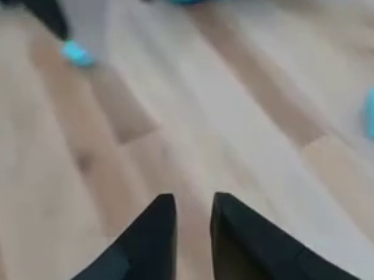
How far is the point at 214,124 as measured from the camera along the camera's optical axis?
0.391 metres

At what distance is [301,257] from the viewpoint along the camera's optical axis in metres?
0.072

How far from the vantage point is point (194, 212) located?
0.345 meters

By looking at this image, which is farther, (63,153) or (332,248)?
(63,153)

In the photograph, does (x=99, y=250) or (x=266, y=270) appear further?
(x=99, y=250)

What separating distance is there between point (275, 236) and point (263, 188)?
0.277 metres

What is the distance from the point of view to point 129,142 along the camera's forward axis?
38.9cm

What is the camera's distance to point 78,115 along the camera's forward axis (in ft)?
1.352

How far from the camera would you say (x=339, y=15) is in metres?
0.450

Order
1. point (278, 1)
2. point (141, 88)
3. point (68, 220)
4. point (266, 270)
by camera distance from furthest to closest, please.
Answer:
point (278, 1) > point (141, 88) > point (68, 220) > point (266, 270)

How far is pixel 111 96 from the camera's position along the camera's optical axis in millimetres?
421

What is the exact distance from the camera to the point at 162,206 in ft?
0.310

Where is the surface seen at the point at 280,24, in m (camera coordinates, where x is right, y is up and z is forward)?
(0.097, 0.121, 0.452)

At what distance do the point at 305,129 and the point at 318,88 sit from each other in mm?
49

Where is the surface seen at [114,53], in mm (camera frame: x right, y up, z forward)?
(-80, 93, 454)

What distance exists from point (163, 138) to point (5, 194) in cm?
15.2

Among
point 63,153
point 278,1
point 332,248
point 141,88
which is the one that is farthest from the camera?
point 278,1

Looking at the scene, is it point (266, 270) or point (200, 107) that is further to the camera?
point (200, 107)

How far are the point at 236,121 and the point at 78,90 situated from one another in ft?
0.540

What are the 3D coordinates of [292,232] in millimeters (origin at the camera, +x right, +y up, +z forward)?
(80, -71, 330)

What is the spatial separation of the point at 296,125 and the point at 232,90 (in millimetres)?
69

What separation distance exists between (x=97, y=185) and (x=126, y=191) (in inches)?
1.12

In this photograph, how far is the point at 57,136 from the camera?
0.400 metres
